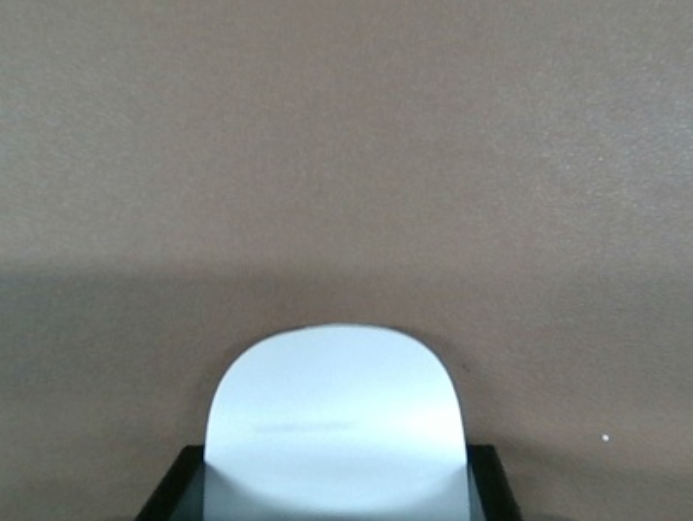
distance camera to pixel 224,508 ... 14.6 cm
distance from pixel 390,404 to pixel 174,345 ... 5.4 cm
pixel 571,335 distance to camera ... 15.7 cm
